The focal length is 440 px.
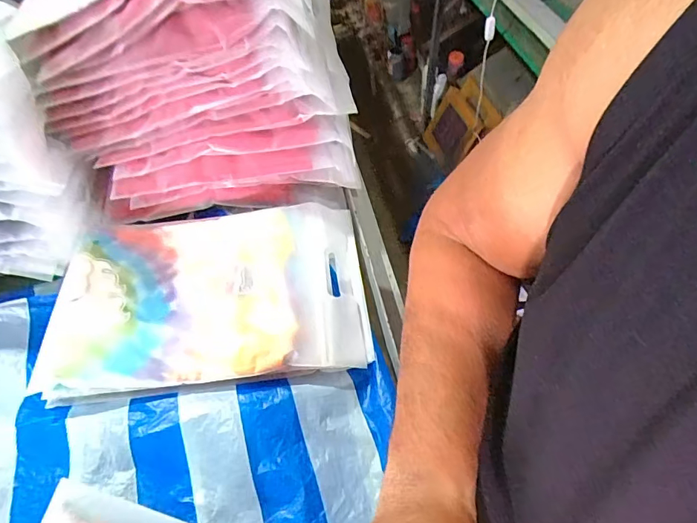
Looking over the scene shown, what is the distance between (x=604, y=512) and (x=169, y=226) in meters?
0.554

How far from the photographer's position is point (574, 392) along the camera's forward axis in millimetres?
225

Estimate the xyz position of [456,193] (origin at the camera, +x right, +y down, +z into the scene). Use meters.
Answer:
(0.084, -0.053, 0.347)

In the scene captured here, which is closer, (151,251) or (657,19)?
(657,19)

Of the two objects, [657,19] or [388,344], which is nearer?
[657,19]

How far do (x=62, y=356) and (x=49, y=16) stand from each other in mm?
366

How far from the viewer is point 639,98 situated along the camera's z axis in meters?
0.188

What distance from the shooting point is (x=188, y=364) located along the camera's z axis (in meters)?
0.496

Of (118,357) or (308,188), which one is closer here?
(118,357)

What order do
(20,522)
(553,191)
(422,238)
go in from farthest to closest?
1. (20,522)
2. (422,238)
3. (553,191)

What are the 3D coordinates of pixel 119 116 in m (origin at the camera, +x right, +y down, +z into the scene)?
(-0.290, -0.184, 0.563)

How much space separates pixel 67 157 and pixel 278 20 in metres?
0.331

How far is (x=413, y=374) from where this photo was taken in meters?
0.318

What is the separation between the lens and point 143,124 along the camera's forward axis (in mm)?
577

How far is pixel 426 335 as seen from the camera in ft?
1.085

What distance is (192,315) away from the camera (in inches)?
20.43

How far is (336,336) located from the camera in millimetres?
511

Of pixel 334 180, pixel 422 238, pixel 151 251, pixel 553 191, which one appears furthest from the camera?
pixel 334 180

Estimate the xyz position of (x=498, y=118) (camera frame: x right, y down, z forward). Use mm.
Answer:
(606, -576, 1790)

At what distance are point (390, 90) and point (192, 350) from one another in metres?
2.040

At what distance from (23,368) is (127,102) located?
0.345 metres

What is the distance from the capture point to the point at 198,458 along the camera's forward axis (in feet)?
1.496

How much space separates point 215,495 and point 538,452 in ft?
1.058
